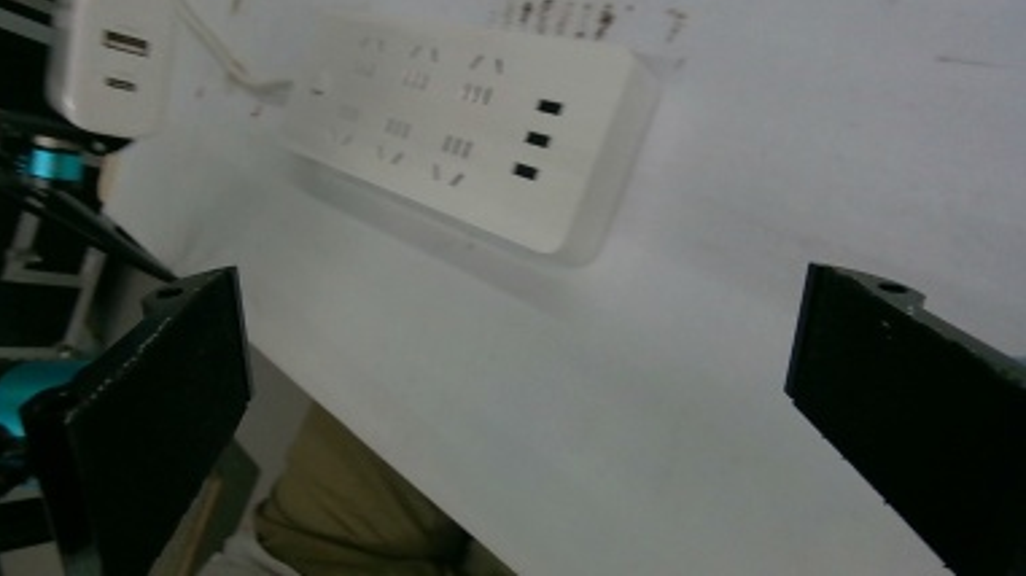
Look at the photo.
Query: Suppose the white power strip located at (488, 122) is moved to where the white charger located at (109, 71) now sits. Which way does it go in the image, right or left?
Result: left
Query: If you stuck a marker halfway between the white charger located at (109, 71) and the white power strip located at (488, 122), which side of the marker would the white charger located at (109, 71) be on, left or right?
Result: left
